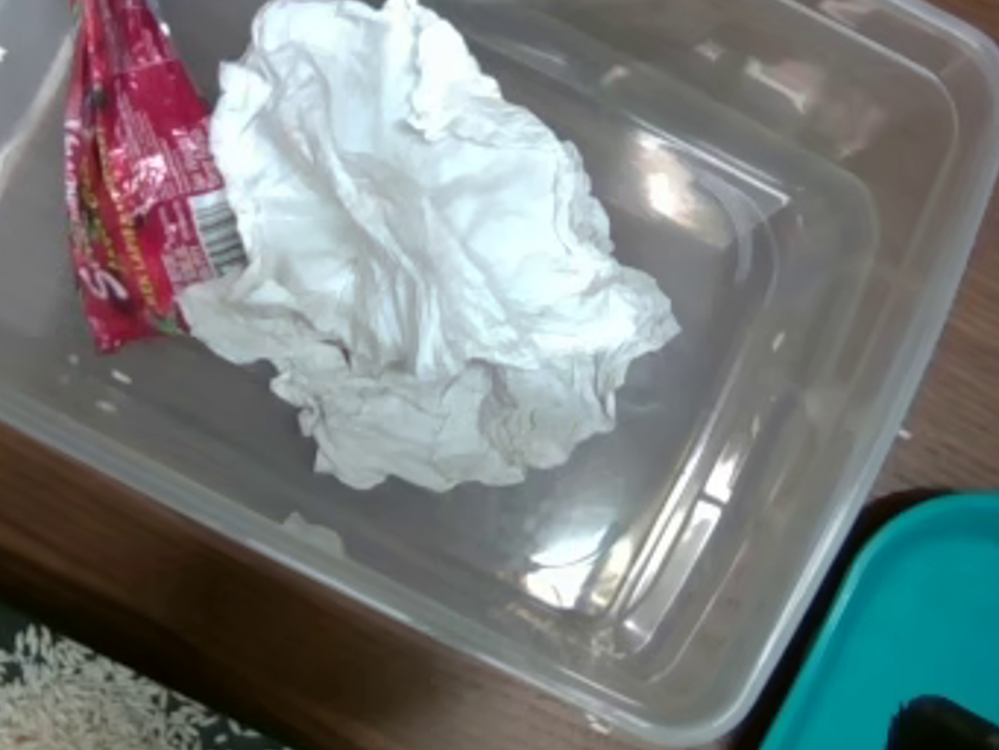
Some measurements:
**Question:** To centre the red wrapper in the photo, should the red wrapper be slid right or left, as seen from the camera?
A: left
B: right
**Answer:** B

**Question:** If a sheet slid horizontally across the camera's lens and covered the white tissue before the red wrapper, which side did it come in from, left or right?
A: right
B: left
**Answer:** A

